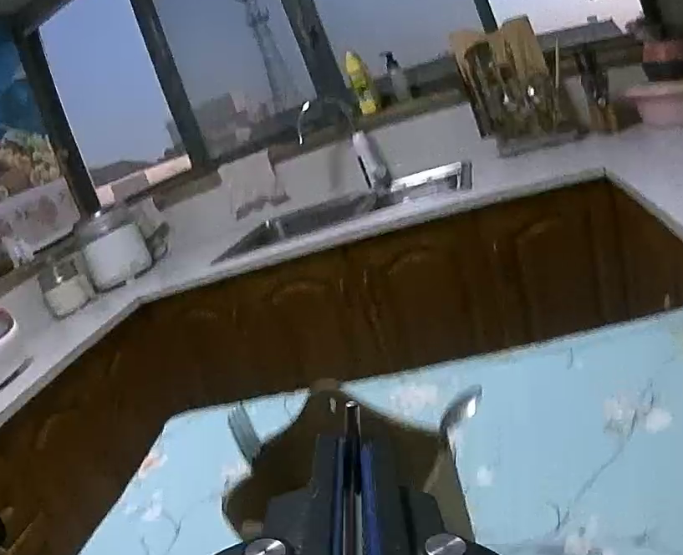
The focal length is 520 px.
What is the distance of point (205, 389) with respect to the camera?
167.6 cm

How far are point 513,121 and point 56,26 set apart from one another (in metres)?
2.187

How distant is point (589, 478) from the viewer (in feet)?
1.261

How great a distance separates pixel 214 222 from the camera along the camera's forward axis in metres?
2.074

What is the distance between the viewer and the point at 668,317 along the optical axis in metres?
0.551

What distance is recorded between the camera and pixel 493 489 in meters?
0.421

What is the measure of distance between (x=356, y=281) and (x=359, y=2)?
3.783 feet

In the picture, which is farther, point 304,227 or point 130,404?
point 304,227

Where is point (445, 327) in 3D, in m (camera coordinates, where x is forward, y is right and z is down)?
(1.395, 0.287, 0.135)

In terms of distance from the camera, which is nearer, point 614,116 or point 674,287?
point 674,287

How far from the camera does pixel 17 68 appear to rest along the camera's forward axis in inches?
79.89

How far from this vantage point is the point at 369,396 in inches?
25.34

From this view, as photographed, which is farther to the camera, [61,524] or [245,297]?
[245,297]

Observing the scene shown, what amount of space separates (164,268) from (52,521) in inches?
41.16

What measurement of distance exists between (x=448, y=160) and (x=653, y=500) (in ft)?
5.014

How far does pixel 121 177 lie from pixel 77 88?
0.529 metres

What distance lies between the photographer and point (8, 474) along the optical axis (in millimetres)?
980

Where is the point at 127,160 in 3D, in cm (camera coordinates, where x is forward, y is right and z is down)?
(225.0, -100.7, -56.3)

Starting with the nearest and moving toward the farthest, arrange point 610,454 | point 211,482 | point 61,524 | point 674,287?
point 610,454
point 211,482
point 674,287
point 61,524

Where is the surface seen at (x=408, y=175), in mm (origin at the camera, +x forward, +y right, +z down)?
(1795, 235, -361)

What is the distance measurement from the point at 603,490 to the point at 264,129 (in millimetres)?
1948

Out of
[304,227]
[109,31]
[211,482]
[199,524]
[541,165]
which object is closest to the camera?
[199,524]

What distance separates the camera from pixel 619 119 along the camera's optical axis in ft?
4.679
